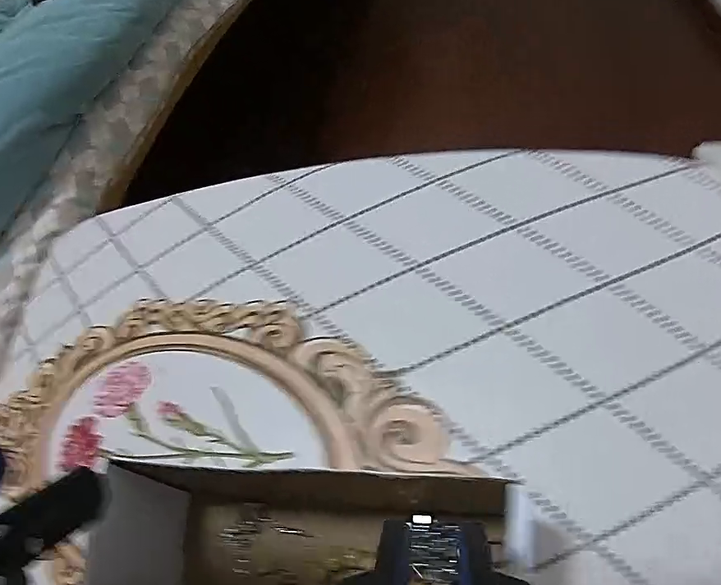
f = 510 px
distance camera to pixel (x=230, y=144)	47 in
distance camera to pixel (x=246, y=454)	10 in
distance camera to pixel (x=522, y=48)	44 in
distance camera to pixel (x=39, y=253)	18 in
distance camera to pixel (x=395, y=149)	40 in
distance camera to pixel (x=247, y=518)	9 in
